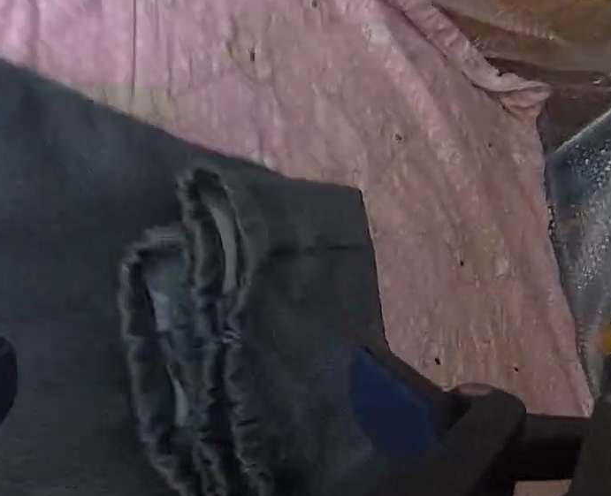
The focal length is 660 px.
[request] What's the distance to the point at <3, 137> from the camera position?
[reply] 214 millimeters.
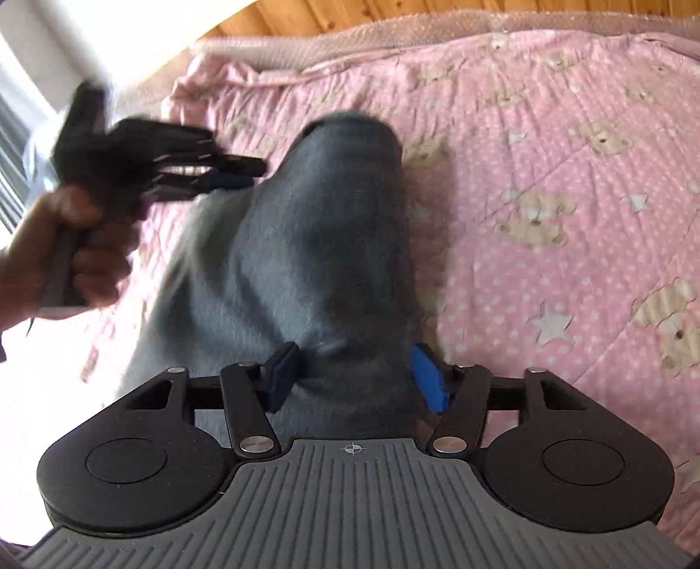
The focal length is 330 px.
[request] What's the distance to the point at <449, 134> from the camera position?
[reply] 274 millimeters.
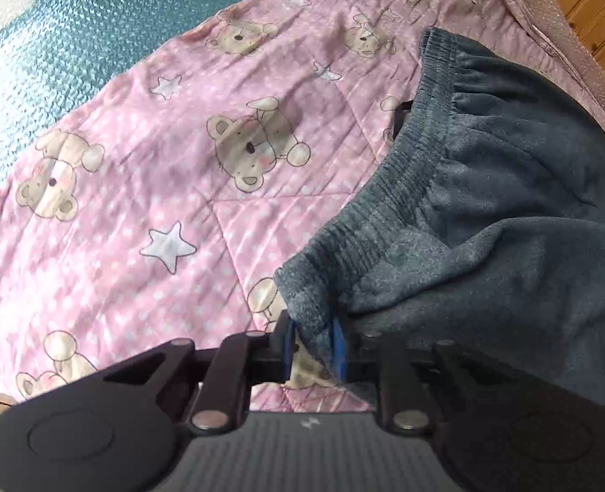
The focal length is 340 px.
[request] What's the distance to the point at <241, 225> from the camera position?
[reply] 193 millimeters.
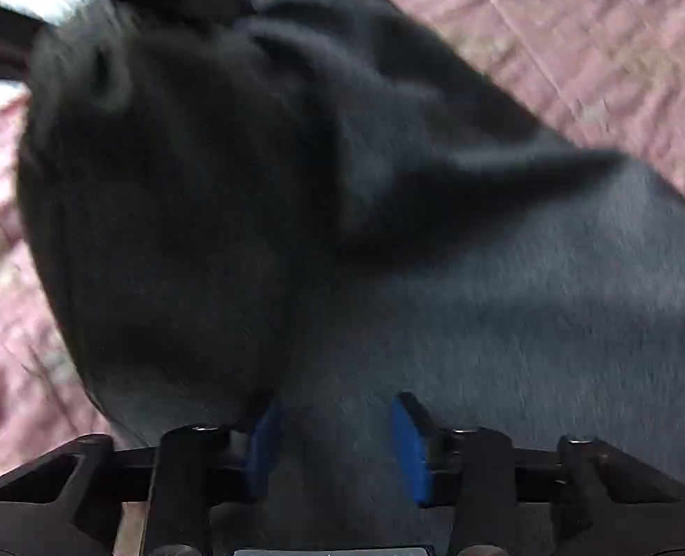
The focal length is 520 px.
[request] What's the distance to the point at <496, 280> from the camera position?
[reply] 179 millimeters.
